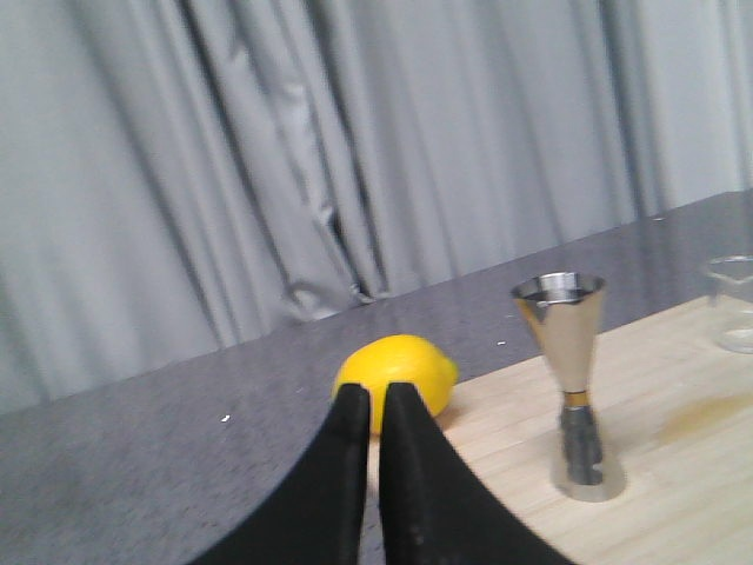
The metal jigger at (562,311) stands 116 millimetres high.
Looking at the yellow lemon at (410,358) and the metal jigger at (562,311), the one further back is the yellow lemon.
